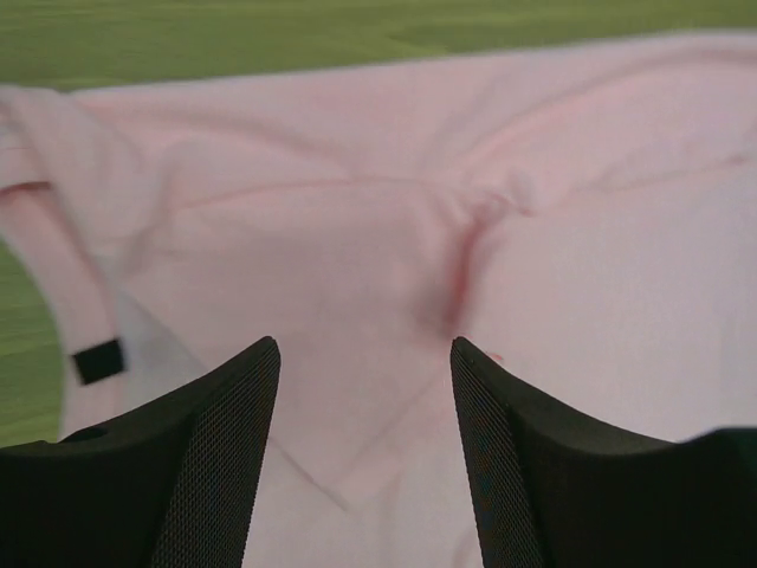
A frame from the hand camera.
Query: Could you estimate how far the pink cloth @ x=548, y=206 is from the fingertips of the gripper? (in cm)
Result: 17.1
